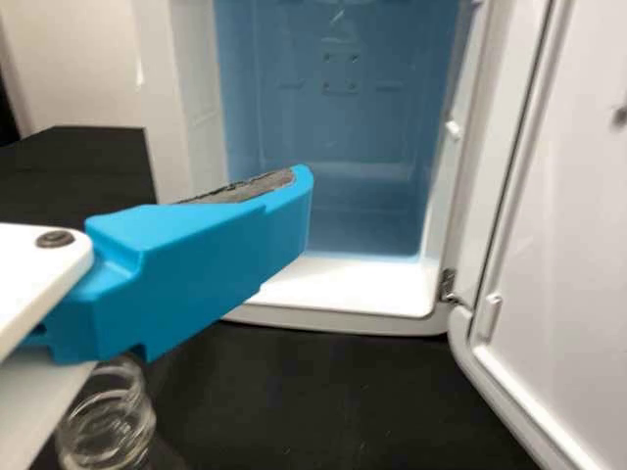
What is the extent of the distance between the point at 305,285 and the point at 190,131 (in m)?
0.178

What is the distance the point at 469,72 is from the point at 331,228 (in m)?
0.248

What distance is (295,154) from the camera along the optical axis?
50.7 centimetres

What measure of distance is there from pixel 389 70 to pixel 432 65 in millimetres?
44

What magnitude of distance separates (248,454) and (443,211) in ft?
0.763

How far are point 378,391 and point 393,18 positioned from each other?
1.163 feet

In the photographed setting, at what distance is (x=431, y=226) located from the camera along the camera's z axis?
39.6 centimetres

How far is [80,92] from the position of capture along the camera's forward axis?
2.765ft

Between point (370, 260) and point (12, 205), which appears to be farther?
point (12, 205)

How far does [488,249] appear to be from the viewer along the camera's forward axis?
304 mm

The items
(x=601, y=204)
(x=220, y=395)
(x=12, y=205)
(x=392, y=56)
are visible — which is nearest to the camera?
(x=601, y=204)

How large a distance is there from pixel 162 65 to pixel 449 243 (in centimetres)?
25.5

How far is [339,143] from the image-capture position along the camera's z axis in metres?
0.497

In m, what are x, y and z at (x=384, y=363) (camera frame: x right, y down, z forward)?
(0.060, 0.111, 0.366)

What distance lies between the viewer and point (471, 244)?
0.321 m

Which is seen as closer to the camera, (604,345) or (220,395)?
(604,345)

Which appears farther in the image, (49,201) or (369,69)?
(49,201)

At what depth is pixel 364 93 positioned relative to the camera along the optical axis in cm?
46.9

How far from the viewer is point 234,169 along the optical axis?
44.2cm

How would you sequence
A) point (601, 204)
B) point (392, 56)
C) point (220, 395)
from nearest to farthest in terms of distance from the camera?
1. point (601, 204)
2. point (220, 395)
3. point (392, 56)

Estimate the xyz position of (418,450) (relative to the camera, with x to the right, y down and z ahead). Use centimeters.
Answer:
(7.0, 14.5, 28.8)

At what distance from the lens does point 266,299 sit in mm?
400

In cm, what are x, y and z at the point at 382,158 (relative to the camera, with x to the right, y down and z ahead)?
(8.0, -8.9, 50.1)
